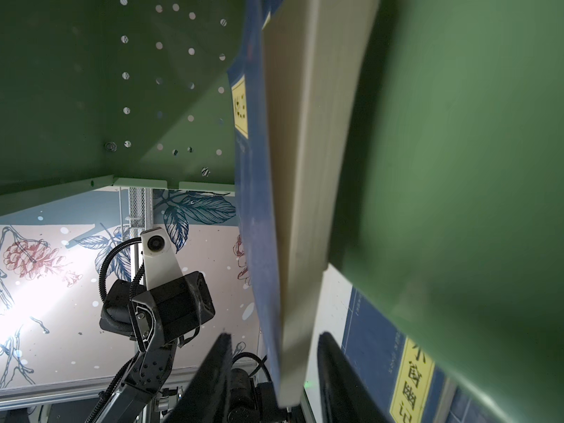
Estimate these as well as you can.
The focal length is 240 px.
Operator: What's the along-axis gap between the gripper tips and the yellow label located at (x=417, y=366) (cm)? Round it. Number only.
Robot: 5
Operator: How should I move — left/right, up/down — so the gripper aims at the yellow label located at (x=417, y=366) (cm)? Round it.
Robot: 11 to the right, 10 down
